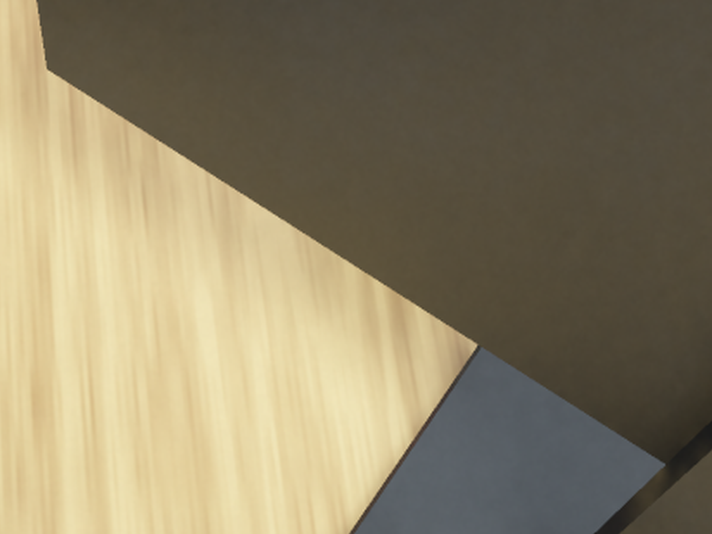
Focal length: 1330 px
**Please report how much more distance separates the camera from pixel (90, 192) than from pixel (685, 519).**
199 millimeters.

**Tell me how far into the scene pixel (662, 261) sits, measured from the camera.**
380 millimeters.

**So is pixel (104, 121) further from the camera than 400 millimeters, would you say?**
Yes.

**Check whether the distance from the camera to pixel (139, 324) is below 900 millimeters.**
Yes.

